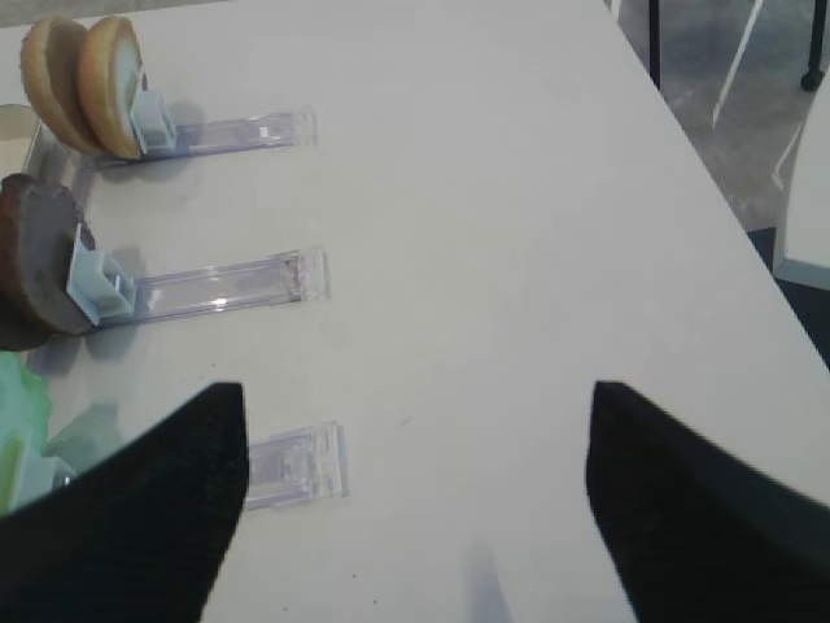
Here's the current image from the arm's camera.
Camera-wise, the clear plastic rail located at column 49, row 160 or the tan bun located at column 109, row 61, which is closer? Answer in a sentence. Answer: Of the clear plastic rail located at column 49, row 160 and the tan bun located at column 109, row 61, the lower depth value goes to the tan bun.
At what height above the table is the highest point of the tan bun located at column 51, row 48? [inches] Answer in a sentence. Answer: The top of the tan bun located at column 51, row 48 is 4.1 in above the table.
